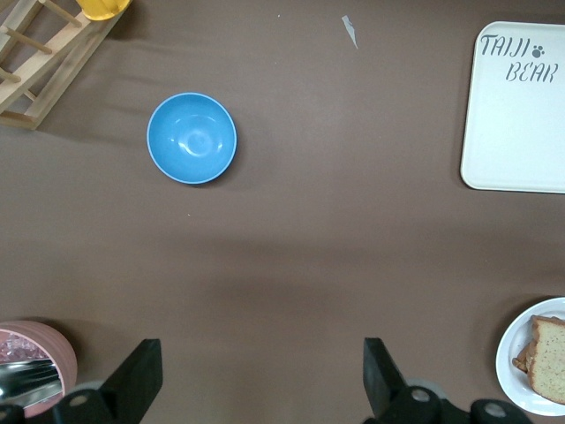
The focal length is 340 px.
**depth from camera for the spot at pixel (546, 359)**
56.5 centimetres

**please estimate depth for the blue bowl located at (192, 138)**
54.8 centimetres

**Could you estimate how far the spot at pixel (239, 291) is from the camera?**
59.6 centimetres

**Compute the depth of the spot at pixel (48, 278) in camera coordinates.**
59.0 centimetres

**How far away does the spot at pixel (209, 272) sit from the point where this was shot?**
59.1 centimetres

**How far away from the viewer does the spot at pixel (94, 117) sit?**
55.2 centimetres

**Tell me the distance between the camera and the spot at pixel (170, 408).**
62.6 centimetres

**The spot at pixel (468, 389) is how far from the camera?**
62.8 centimetres

